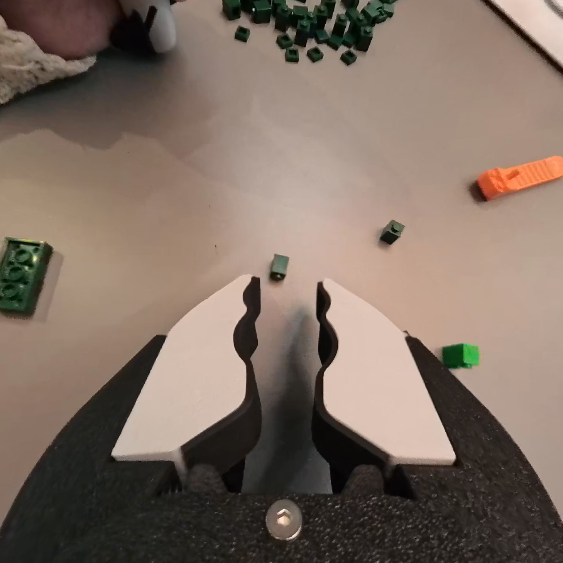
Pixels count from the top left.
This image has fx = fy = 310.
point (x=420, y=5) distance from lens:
25 centimeters
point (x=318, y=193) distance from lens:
18 centimeters
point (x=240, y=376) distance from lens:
8 centimeters
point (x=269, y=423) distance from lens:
14 centimeters
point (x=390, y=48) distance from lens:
23 centimeters
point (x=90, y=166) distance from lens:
17 centimeters
